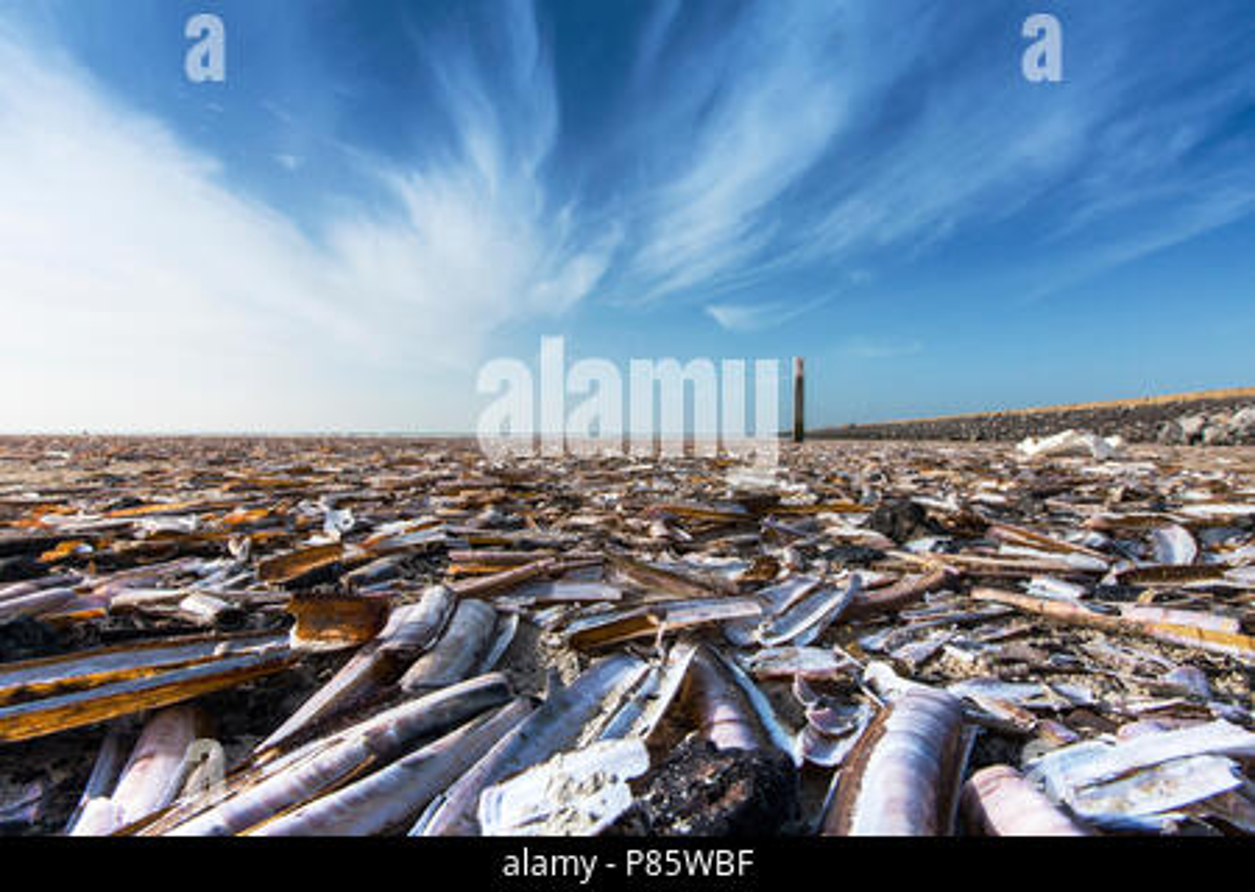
**Question:** What's the distance to the razor clam shell at 347,756 from the camera position (metres)?
**Answer:** approx. 0.189 meters

